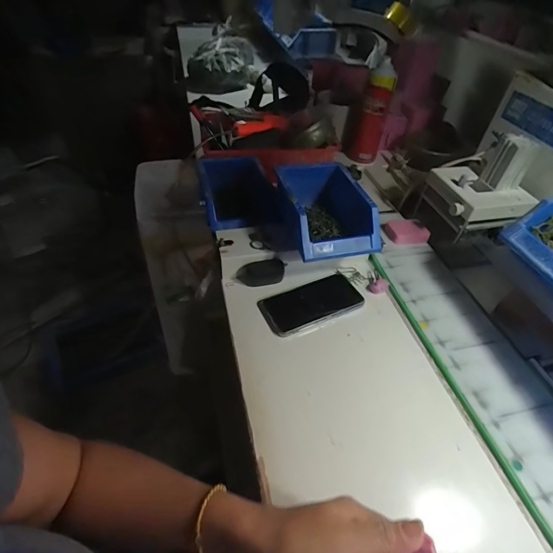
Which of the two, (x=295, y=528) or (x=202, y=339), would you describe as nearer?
(x=295, y=528)

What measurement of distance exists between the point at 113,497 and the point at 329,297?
354mm

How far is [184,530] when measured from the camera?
0.294 metres

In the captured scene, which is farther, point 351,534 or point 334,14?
point 334,14

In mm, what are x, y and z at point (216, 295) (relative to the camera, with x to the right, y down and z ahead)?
(-101, 31, 585)

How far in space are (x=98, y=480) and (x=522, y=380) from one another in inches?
19.97

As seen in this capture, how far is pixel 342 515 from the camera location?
0.267 meters

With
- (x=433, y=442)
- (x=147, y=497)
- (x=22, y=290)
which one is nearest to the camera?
(x=147, y=497)

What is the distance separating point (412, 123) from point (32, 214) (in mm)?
1126

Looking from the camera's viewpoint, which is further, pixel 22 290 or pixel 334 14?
pixel 22 290

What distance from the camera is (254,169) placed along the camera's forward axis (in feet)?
2.340

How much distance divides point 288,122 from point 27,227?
90.3 cm

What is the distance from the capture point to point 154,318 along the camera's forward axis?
124.6 cm

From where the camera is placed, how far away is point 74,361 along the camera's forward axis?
45.55 inches

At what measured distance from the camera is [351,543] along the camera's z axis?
0.248 metres

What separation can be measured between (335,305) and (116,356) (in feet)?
3.019

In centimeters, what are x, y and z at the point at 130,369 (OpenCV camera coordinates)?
(-48.1, 30.6, 114.8)

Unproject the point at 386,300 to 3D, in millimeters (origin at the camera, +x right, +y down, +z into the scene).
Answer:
(173, 38, 546)

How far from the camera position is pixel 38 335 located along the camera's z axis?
4.186 ft

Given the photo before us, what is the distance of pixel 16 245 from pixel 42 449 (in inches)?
43.53

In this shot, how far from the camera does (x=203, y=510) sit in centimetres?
28.0

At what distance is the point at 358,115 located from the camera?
0.831 m

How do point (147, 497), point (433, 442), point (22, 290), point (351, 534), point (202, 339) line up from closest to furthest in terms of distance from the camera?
point (351, 534)
point (147, 497)
point (433, 442)
point (202, 339)
point (22, 290)
